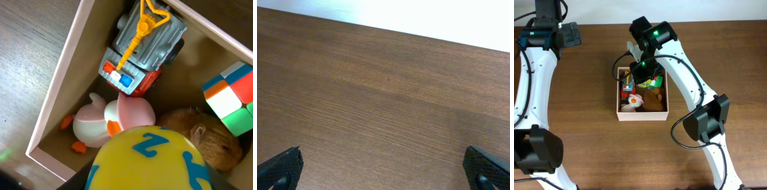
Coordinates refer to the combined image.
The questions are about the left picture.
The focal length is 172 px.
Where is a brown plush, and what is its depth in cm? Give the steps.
Position in the image: (213, 140)
Edge pixels: (173, 110), (239, 161)
Span in the image = √((239 - 173)² + (161 - 110)²) = 83 px
Real span ≈ 8.2 cm
Depth = focal length · real span / span in the image = 172 · 8.2 / 83 = 17.0 cm
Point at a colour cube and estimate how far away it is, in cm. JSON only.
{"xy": [243, 97], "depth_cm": 15.4}
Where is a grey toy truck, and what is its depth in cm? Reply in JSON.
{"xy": [142, 45], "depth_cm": 13.6}
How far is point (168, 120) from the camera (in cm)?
18.2
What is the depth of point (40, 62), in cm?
24.9
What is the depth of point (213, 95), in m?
0.160
